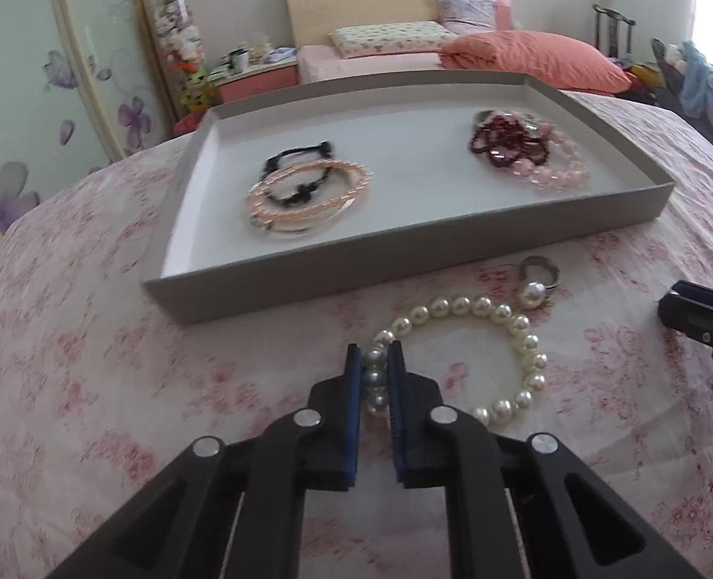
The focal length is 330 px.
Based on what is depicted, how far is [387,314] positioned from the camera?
0.470 feet

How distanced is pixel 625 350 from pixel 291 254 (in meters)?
0.16

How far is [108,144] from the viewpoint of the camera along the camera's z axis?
102.0cm

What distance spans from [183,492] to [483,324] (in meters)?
0.13

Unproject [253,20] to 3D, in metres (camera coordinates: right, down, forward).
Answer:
(-0.653, -1.598, 1.403)

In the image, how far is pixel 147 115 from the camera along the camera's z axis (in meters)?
1.35

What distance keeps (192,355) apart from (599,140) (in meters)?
0.33

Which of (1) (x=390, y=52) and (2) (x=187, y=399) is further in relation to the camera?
(1) (x=390, y=52)

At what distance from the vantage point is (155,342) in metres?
0.14

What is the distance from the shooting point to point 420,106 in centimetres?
26.4

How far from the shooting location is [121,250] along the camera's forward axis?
191 millimetres

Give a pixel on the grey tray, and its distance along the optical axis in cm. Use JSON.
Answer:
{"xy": [429, 252], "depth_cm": 13.9}

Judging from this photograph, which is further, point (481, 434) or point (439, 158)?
point (439, 158)

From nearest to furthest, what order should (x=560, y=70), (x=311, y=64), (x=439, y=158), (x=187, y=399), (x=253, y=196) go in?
(x=187, y=399)
(x=253, y=196)
(x=439, y=158)
(x=560, y=70)
(x=311, y=64)

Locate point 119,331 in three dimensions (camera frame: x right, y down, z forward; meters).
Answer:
(-0.135, 0.025, 0.150)

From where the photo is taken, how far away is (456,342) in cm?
13.1

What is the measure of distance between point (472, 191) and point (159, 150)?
0.32 metres

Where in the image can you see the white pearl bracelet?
(482, 354)

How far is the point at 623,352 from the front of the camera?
4.53 inches
